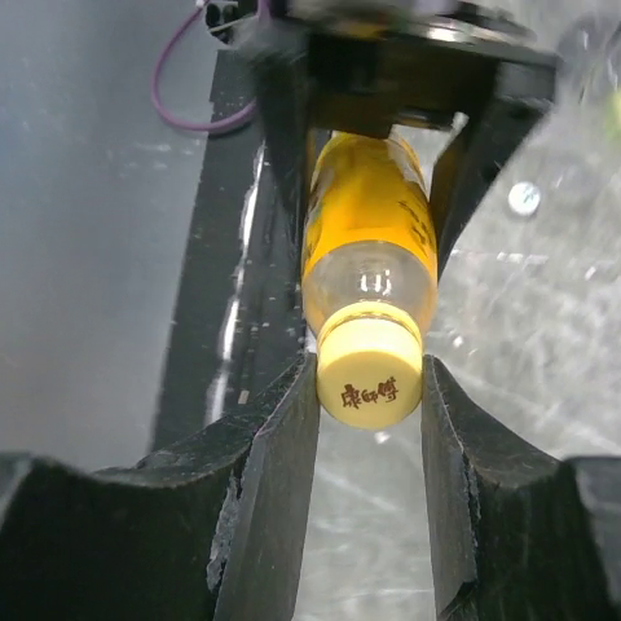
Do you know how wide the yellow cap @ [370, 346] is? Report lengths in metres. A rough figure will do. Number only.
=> 0.03
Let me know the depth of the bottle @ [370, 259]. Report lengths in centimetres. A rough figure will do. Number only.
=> 16
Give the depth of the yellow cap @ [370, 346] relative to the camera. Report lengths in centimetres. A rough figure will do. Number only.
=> 13
